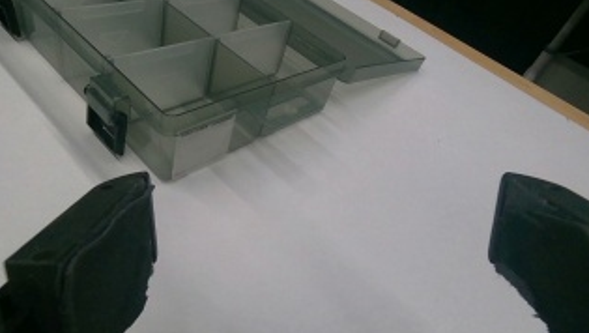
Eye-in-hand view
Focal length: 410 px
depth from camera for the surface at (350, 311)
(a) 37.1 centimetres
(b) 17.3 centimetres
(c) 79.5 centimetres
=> b
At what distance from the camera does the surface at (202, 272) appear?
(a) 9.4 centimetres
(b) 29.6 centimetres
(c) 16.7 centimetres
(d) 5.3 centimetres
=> c
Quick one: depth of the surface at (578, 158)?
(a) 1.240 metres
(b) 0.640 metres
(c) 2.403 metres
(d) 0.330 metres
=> d
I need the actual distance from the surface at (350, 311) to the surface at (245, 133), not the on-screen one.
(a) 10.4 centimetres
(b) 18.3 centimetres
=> a
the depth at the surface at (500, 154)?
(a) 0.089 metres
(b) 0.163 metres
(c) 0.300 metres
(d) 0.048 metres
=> c
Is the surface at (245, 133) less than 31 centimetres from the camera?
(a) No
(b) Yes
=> b
